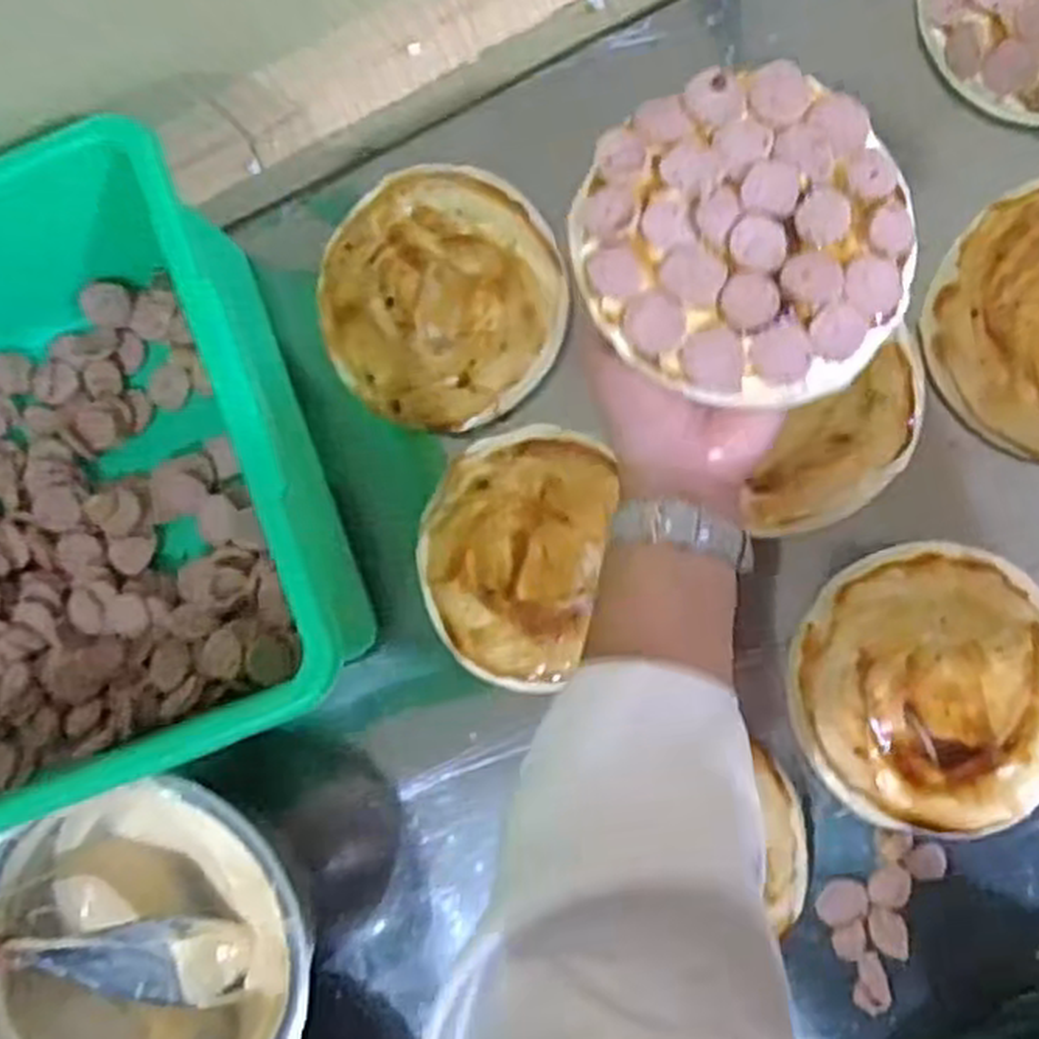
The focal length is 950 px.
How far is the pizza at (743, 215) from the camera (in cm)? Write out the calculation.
Edges: (568, 238), (918, 238)
True size ≈ 15.2 cm
Apparent size = 918 − 568 = 350 px
Distance from the camera = focal length × true size ÷ apparent size = 950 × 15.2 ÷ 350 = 41.3 cm
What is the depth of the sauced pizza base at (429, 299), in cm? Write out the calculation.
Edges: (445, 164), (445, 435)
True size ≈ 15.5 cm
Apparent size = 435 − 164 = 271 px
Distance from the camera = focal length × true size ÷ apparent size = 950 × 15.5 ÷ 271 = 54.3 cm
